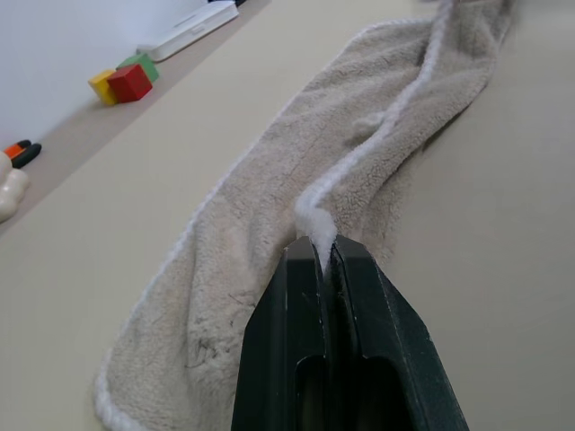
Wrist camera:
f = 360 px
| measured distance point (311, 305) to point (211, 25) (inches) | 28 |
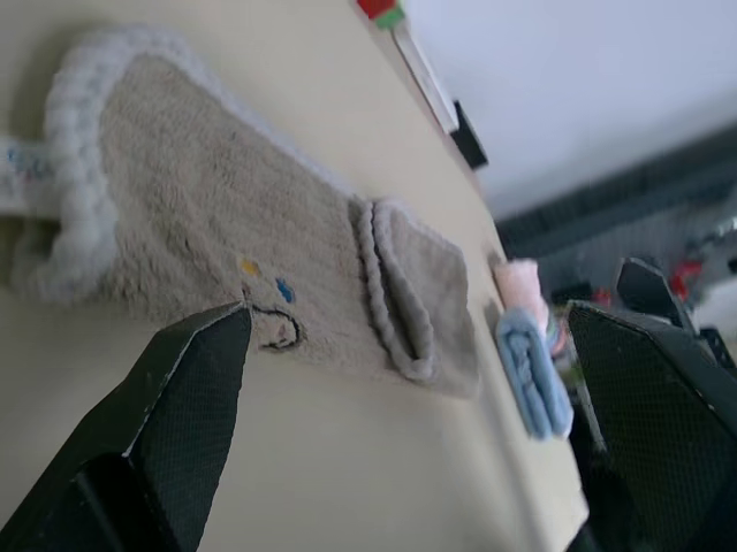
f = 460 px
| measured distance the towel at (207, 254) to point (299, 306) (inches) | 2 |
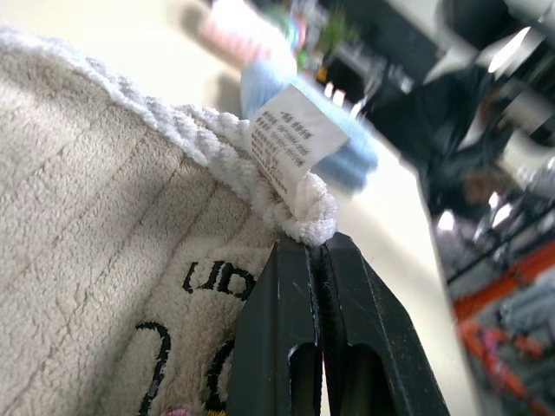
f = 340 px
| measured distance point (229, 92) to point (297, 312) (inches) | 14 |
